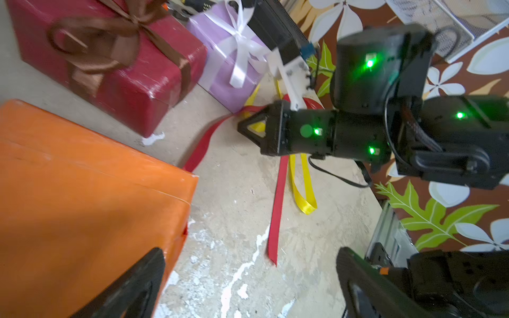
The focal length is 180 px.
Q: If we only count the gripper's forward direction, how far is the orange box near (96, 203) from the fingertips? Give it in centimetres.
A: 3.3 centimetres
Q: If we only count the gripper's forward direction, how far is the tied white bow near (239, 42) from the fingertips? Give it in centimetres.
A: 27.7 centimetres
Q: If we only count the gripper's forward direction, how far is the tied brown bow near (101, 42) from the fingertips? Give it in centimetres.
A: 13.3 centimetres
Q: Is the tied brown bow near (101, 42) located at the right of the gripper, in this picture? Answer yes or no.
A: No
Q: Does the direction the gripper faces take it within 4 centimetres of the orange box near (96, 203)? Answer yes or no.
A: No
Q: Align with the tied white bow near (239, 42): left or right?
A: Left
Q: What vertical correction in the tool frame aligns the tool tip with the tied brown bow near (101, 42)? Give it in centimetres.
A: 10.3 centimetres up
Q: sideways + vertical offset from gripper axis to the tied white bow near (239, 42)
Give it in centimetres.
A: 2.2 centimetres left, 11.4 centimetres up
